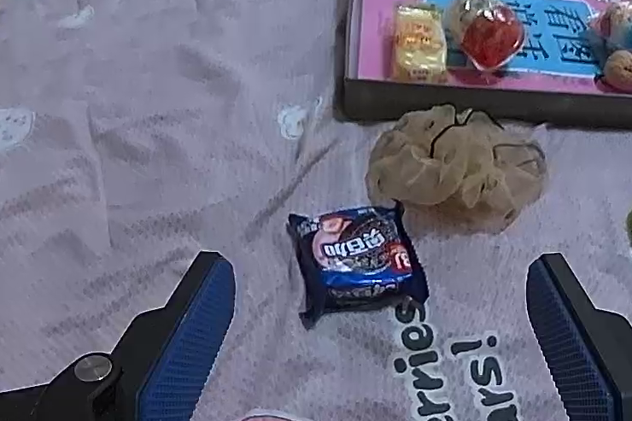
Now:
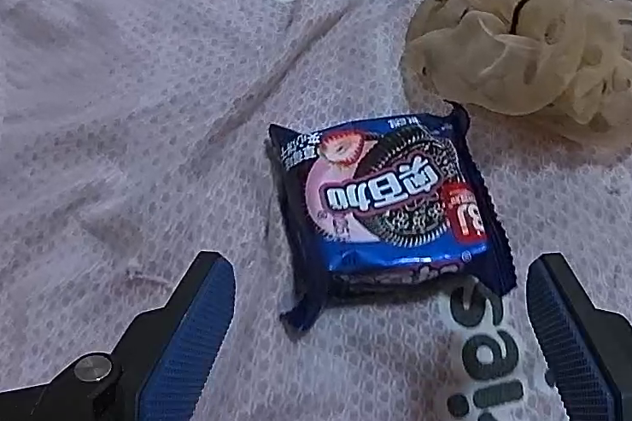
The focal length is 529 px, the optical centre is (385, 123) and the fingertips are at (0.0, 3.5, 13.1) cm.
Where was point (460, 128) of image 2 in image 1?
[399, 214]
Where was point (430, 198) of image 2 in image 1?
[380, 250]
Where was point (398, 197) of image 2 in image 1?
[362, 250]
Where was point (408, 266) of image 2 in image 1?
[368, 284]
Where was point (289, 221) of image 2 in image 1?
[303, 264]
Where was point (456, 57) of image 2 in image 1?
[397, 173]
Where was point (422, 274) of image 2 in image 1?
[376, 289]
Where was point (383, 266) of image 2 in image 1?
[354, 283]
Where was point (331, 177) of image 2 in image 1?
[326, 239]
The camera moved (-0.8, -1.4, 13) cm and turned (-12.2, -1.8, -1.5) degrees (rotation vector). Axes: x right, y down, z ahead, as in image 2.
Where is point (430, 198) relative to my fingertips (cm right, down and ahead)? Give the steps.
Same point in image 1: (380, 250)
Lens distortion: small
With the camera's turn undone = (380, 250) rotated by (12.2, 1.8, 1.5) degrees = (395, 135)
Shift in y = 135 - 198 = -63 px
Pixels from centre = 135 - 123 = 12 px
Depth = (focal length * move down - pixels from centre * move ahead) / shift = (529 * (-1.4) - 12 * 13) / (-63) = (-740.6 - 156) / (-63) = -896.6 / (-63) = 14.2 cm
Right of the camera = (x - centre x) * depth / focal length = (430 - 385) * 14.2 / 529 = 1.2 cm
Down from the camera = (y - centre y) * depth / focal length = (198 - 123) * 14.2 / 529 = 2.0 cm
From the fingertips = (right, down, depth) - fingertips = (1.2, 2.0, 14.2) - (0.0, 3.5, 13.1) = (1.2, -1.5, 1.1) cm
Is that point where the fingertips would close? maybe
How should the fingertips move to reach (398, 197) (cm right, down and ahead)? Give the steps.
Same point in image 1: (362, 250)
Lens distortion: small
With the camera's turn undone = (362, 250) rotated by (12.2, 1.8, 1.5) degrees = (377, 135)
Shift in y = 135 - 197 = -62 px
Pixels from centre = 135 - 123 = 12 px
Depth = (focal length * move down - pixels from centre * move ahead) / shift = (529 * (-1.4) - 12 * 13) / (-62) = (-740.6 - 156) / (-62) = -896.6 / (-62) = 14.5 cm
Right of the camera = (x - centre x) * depth / focal length = (398 - 385) * 14.5 / 529 = 0.4 cm
Down from the camera = (y - centre y) * depth / focal length = (197 - 123) * 14.5 / 529 = 2.0 cm
From the fingertips = (right, down, depth) - fingertips = (0.4, 2.0, 14.5) - (0.0, 3.5, 13.1) = (0.4, -1.5, 1.4) cm
Is that point where the fingertips would close? no
